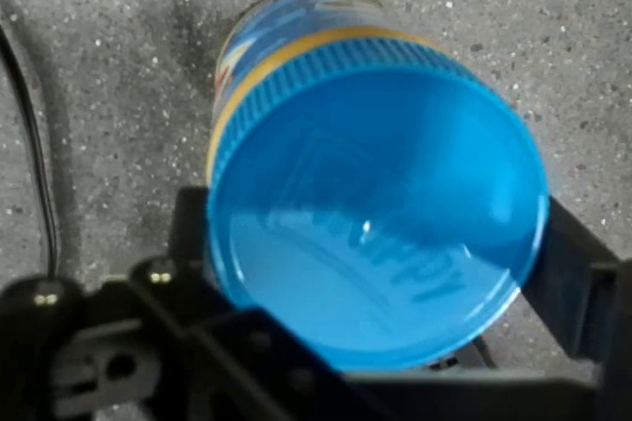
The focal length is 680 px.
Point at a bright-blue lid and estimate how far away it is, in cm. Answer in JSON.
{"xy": [376, 207], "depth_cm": 14.9}
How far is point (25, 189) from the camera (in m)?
0.279
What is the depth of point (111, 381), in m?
0.116
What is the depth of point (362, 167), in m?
0.147
